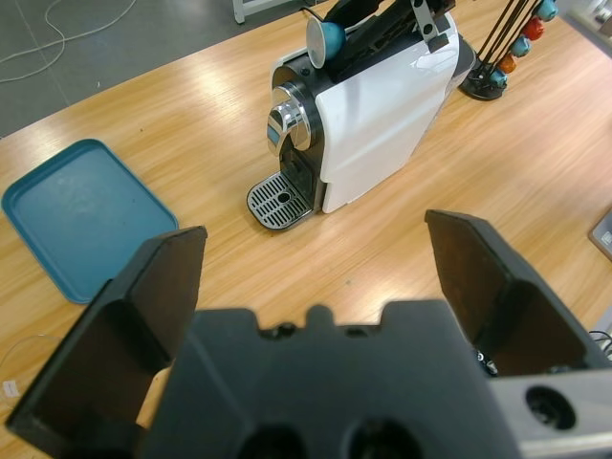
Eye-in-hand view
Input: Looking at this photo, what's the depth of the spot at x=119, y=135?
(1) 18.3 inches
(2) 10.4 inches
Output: 1
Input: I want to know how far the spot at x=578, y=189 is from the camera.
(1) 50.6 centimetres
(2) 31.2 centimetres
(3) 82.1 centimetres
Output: 1
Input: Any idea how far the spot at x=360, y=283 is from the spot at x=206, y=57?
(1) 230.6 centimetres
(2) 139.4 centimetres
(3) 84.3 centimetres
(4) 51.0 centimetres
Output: 4
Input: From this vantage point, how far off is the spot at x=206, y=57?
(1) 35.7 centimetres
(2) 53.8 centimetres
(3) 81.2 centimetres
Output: 2
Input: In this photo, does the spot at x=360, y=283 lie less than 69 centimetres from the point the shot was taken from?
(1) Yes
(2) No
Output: 1
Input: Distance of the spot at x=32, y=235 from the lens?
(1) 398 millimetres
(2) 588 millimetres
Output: 1
